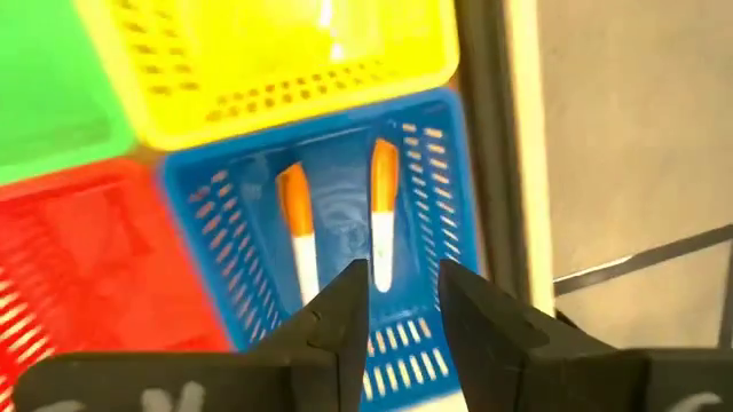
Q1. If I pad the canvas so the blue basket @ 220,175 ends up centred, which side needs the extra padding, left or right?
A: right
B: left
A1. B

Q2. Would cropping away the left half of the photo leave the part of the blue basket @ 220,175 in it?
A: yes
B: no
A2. B

